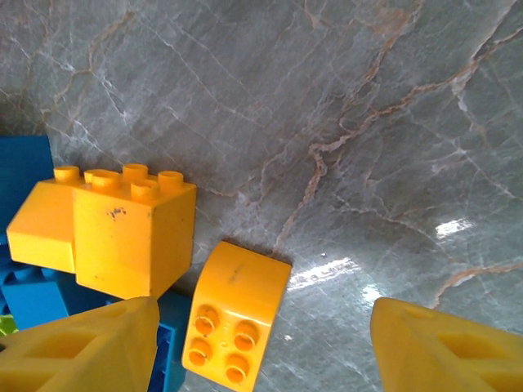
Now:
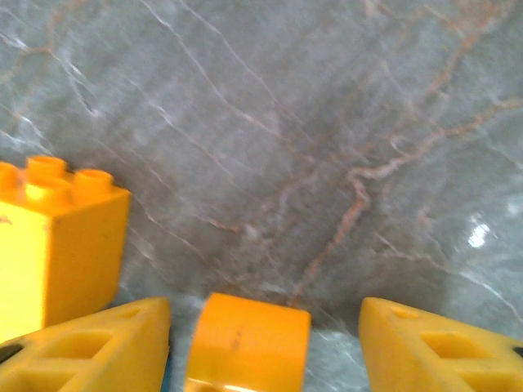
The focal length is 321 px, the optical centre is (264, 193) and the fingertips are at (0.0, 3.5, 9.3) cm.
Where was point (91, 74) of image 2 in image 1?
[120, 86]
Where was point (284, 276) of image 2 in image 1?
[268, 229]
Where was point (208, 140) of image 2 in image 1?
[206, 130]
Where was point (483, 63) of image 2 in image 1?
[402, 58]
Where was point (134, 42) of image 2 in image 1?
[148, 60]
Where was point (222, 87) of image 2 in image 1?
[213, 89]
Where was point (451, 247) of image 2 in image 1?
[391, 202]
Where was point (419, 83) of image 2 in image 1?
[356, 76]
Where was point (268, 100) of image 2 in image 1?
[246, 97]
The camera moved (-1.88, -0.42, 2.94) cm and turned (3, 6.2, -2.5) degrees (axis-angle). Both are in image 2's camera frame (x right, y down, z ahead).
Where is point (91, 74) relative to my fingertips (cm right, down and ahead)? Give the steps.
In image 1: (120, 86)
Lens distortion: small
Without the rotation = (120, 86) rotated by (-3, -6.2, 2.5) degrees = (84, 92)
Shift in y = 92 - 74 = 18 px
Pixels from centre = 92 - 193 = -101 px
Depth = (focal length × move down - pixels from centre × move ahead) / shift = (321 × (-0.42) - (-101) × 2.94) / 18 = (-134.82 - (-296.94)) / 18 = 162.12 / 18 = 9.0 cm
Right of the camera = (x - centre x) × depth / focal length = (91 - 264) × 9.0 / 321 = -4.9 cm
Down from the camera = (y - centre y) × depth / focal length = (74 - 193) × 9.0 / 321 = -3.3 cm
Offset = (right, down, depth) - fingertips = (-4.9, -3.3, 9.0) - (0.0, 3.5, 9.3) = (-4.9, -6.8, -0.3) cm
If I closed now, would that point be between the fingertips? no
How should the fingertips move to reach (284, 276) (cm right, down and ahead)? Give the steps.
In image 1: (268, 229)
Lens distortion: small
Without the rotation = (268, 229) rotated by (-3, -6.2, 2.5) degrees = (231, 246)
Shift in x = 231 - 284 = -53 px
Pixels from centre = 231 - 264 = -33 px
Depth = (focal length × move right - pixels from centre × move ahead) / shift = (321 × (-1.88) - (-33) × 2.94) / (-53) = (-603.48 - (-97.02)) / (-53) = -506.46 / (-53) = 9.6 cm
Right of the camera = (x - centre x) × depth / focal length = (284 - 264) × 9.6 / 321 = 0.6 cm
Down from the camera = (y - centre y) × depth / focal length = (276 - 193) × 9.6 / 321 = 2.5 cm
Offset = (right, down, depth) - fingertips = (0.6, 2.5, 9.6) - (0.0, 3.5, 9.3) = (0.6, -1.0, 0.3) cm
If I closed now, would that point be between the fingertips? maybe
